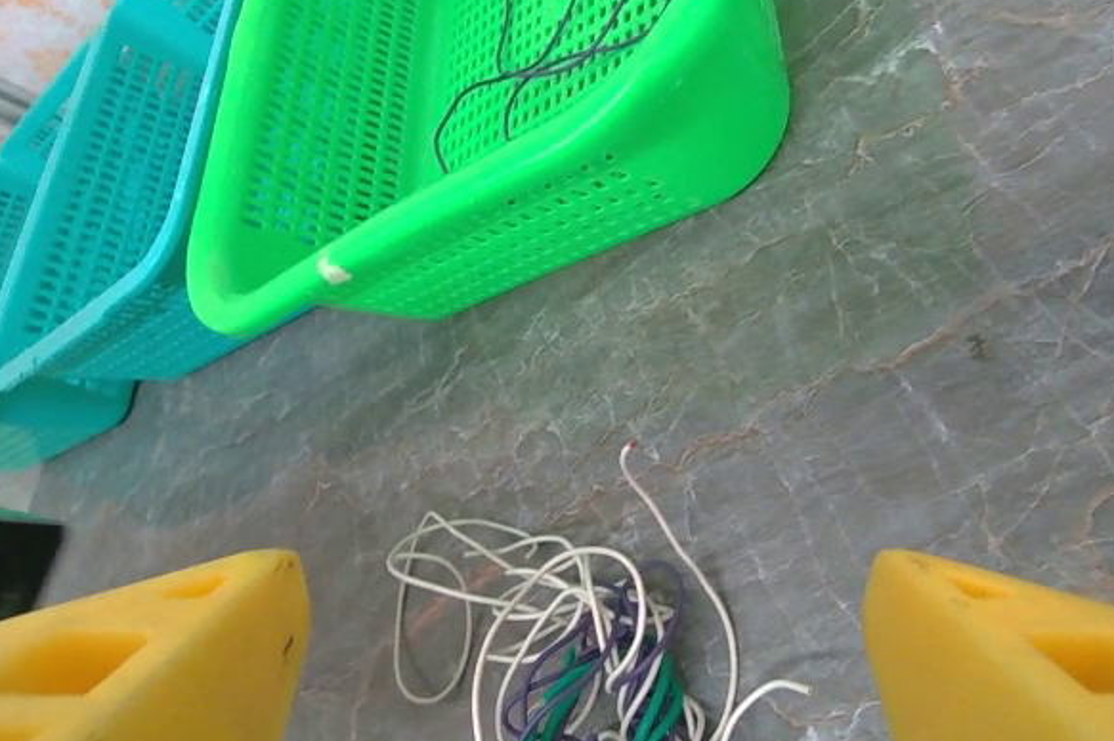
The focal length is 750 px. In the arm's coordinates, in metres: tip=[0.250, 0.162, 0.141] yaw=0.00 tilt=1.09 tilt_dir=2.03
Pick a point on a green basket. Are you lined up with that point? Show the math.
Green basket: pixel (505, 63)
Spot straight below the gripper: (930, 629)
Gap right in the image ≈ -0.146 m
Gap up in the image ≈ 0.265 m
Image right, in the arm's axes = (cos(yaw), sin(yaw)) = (cos(0.00), sin(0.00)) = (1.000, 0.000)
Image up, in the arm's axes = (-sin(yaw), cos(yaw)) = (0.000, 1.000)
Move = gap right · image right + gap up · image up = -0.146 · (1.000, 0.000) + 0.265 · (0.000, 1.000) = (-0.146, 0.265) m
New position = tip + move = (0.250, 0.162) + (-0.146, 0.265) = (0.104, 0.427) m
Distance to move = √((-0.146)² + 0.265²) = 0.303 m
Lined up (within 0.02 m)? 0.303 ≥ 0.02, so no
